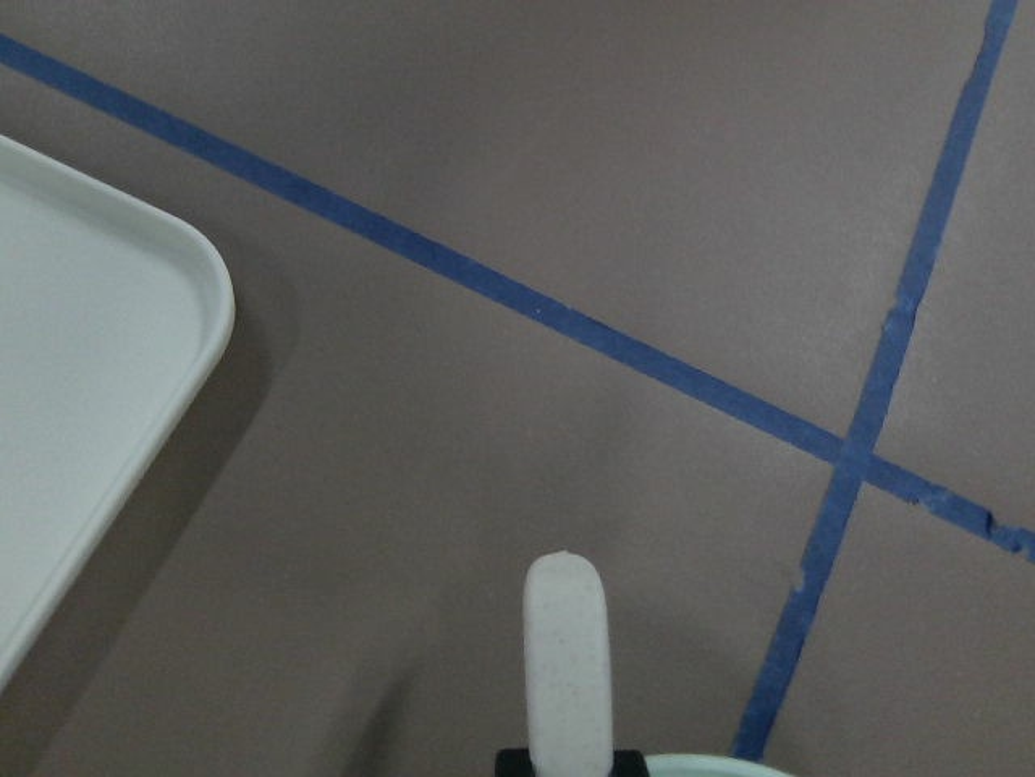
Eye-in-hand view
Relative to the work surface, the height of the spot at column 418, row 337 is zero centimetres.
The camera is twenty-three centimetres above the work surface.
